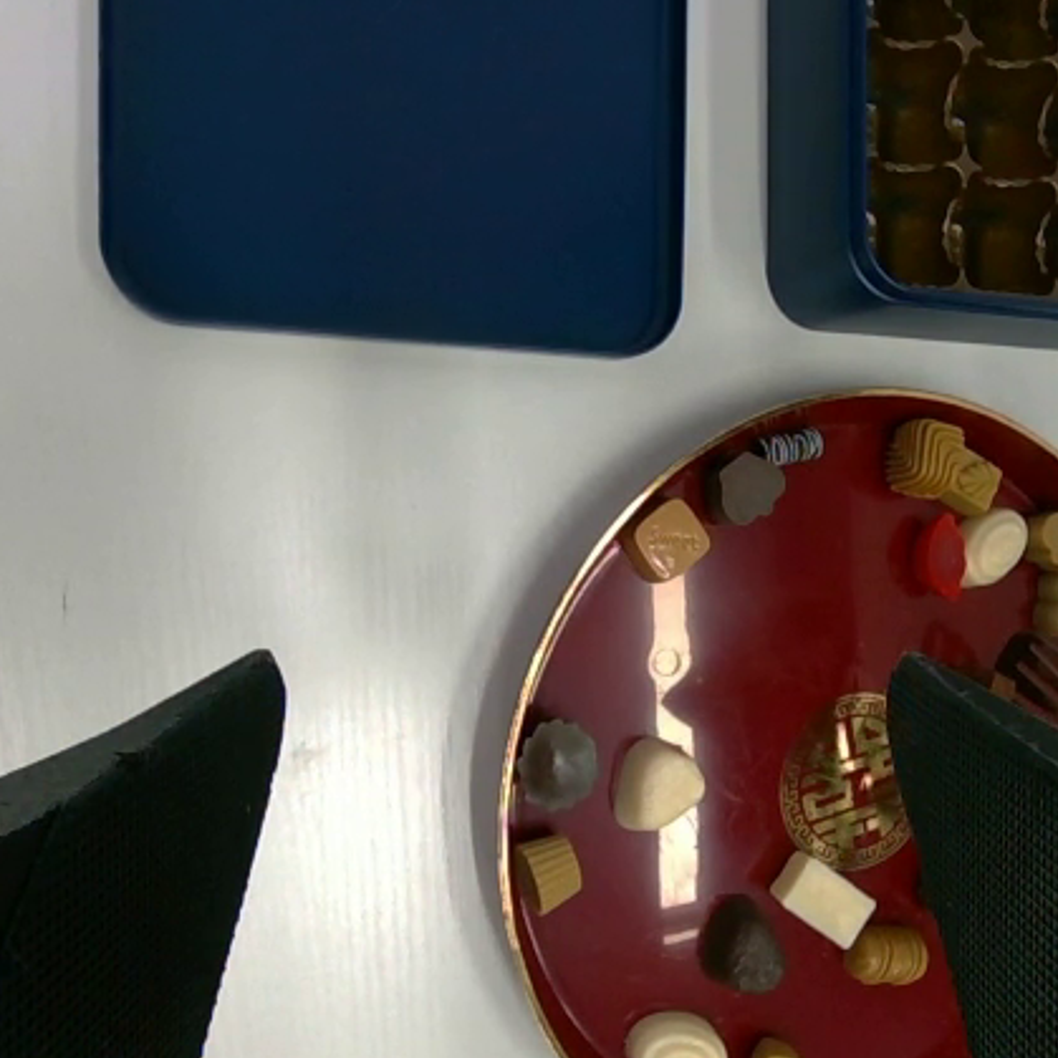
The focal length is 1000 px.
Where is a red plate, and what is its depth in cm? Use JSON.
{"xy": [758, 657], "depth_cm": 37.2}
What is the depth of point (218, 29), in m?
0.306
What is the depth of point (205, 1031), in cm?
12.1
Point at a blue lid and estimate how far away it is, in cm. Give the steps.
Pixel: (415, 145)
Endpoints: (102, 152), (683, 152)
Size in the image = 683 - 102 = 581 px
Actual size: about 19.1 cm
Depth = focal length * actual size / size in the image = 1000 * 19.1 / 581 = 32.9 cm
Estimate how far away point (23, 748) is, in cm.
29.3
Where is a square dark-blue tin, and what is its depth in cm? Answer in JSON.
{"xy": [1016, 132], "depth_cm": 35.5}
